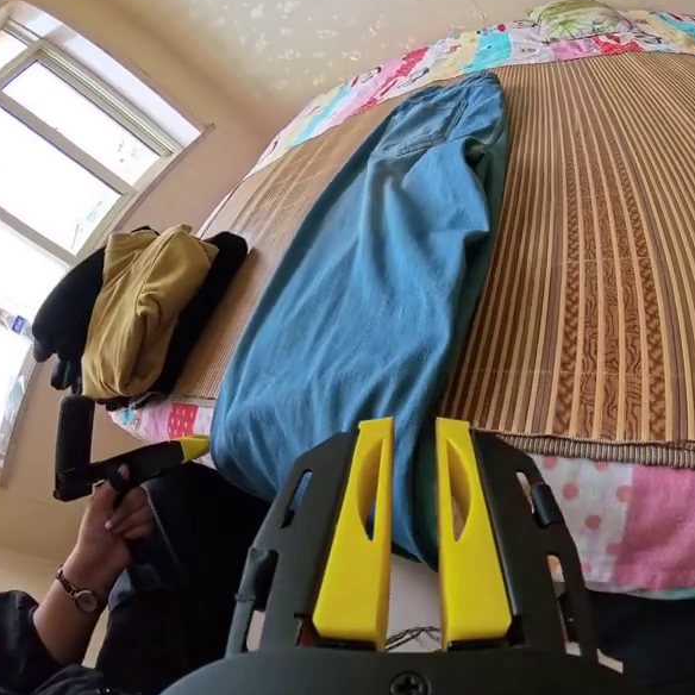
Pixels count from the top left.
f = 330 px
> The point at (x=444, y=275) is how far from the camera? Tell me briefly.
Roughly 8.8 inches.
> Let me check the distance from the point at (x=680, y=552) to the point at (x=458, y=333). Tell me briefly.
roughly 6.9 inches
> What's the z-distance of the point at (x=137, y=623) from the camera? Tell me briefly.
10.3 inches.
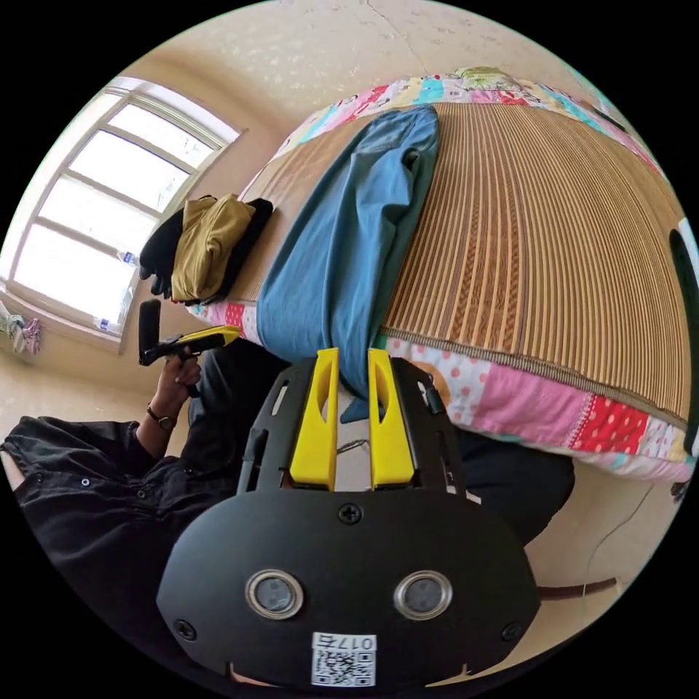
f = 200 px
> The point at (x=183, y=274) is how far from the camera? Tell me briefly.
Roughly 15.0 inches.
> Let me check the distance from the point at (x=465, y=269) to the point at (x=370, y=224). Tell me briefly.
roughly 5.4 inches
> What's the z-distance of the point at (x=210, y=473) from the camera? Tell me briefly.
11.1 inches.
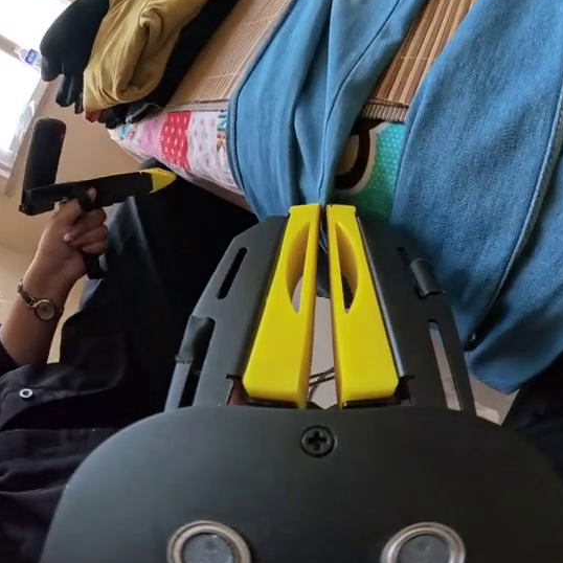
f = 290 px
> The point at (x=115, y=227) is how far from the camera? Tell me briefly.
Roughly 15.8 inches.
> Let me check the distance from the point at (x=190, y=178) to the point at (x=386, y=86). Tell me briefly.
roughly 11.1 inches
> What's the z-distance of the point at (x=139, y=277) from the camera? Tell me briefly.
14.3 inches.
